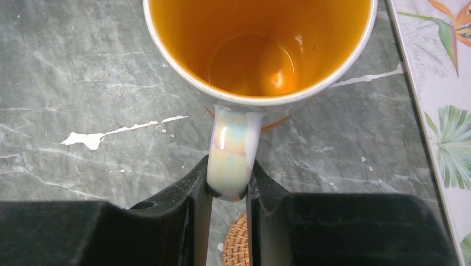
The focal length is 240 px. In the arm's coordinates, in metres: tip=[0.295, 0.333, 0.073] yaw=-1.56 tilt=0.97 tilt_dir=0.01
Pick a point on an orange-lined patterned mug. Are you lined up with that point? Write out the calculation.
Orange-lined patterned mug: at (257, 52)
Spot straight below the gripper: (230, 162)
Gap right in the picture: about 0.019 m
Gap up in the picture: about 0.084 m
Picture right, in the arm's axes = (cos(yaw), sin(yaw)) = (cos(-1.56), sin(-1.56)) = (0.011, -1.000)
Picture up, in the arm's axes = (-sin(yaw), cos(yaw)) = (1.000, 0.011)
Move = gap right * picture right + gap up * picture up = 0.019 * (0.011, -1.000) + 0.084 * (1.000, 0.011) = (0.084, -0.018) m
New position = tip + move = (0.295, 0.333) + (0.084, -0.018) = (0.379, 0.315) m
Distance to move = sqrt(0.084^2 + (-0.018)^2) = 0.086 m
Lined up (within 0.02 m)? 0.086 >= 0.02, so no
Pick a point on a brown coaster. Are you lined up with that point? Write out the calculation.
Brown coaster: at (236, 243)
Spot straight below the gripper: (230, 162)
Gap right in the picture: about 0.002 m
Gap up in the picture: about -0.070 m
Picture right, in the arm's axes = (cos(yaw), sin(yaw)) = (cos(-1.56), sin(-1.56)) = (0.011, -1.000)
Picture up, in the arm's axes = (-sin(yaw), cos(yaw)) = (1.000, 0.011)
Move = gap right * picture right + gap up * picture up = 0.002 * (0.011, -1.000) + (-0.070) * (1.000, 0.011) = (-0.070, -0.003) m
New position = tip + move = (0.295, 0.333) + (-0.070, -0.003) = (0.225, 0.330) m
Distance to move = sqrt((-0.070)^2 + (-0.003)^2) = 0.070 m
Lined up (within 0.02 m)? 0.070 >= 0.02, so no
